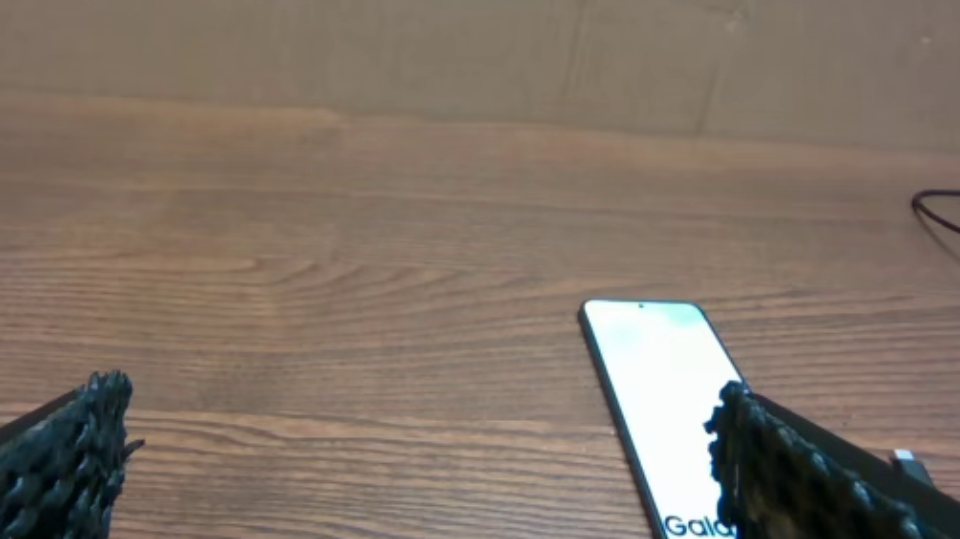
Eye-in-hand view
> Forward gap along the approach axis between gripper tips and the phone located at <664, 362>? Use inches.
The phone located at <664, 362> is 7.5 in ahead.
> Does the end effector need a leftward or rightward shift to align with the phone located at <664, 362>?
That's right.
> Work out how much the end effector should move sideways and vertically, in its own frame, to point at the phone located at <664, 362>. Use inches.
Go 5.1 in right and 6.1 in down.
